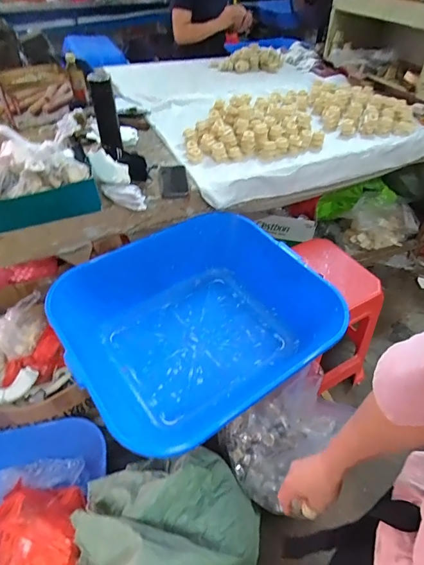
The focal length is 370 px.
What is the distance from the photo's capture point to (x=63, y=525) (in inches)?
35.22

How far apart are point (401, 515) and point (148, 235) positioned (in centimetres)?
82.0

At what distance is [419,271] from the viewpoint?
6.334 feet

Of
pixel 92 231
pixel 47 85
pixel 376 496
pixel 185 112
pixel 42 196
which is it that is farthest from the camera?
pixel 185 112

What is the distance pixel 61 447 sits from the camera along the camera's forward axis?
1097 millimetres

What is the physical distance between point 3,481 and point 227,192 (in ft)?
3.44

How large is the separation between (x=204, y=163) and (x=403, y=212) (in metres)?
1.21

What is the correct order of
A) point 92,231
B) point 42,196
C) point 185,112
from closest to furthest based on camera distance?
point 42,196 → point 92,231 → point 185,112

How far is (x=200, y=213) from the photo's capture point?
103.9cm

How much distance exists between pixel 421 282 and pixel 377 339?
45.0 cm

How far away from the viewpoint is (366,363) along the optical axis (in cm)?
145.5

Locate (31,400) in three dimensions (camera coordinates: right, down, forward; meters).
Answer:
(-0.532, 0.347, 1.076)

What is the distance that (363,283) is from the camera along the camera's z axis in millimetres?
1115

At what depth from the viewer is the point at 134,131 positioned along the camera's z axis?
117.1 centimetres

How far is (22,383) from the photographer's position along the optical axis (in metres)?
1.07

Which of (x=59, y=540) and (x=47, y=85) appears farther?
(x=47, y=85)

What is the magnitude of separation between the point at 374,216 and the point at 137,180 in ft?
4.12

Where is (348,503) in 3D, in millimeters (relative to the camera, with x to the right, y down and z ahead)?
(394, 637, 1056)

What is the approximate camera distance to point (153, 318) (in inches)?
39.56

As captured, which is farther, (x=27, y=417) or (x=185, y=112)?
(x=185, y=112)

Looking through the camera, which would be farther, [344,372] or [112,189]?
[344,372]

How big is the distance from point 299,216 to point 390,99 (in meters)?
0.59

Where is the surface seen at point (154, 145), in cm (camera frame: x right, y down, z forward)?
(-18.0, -42.9, 114.4)
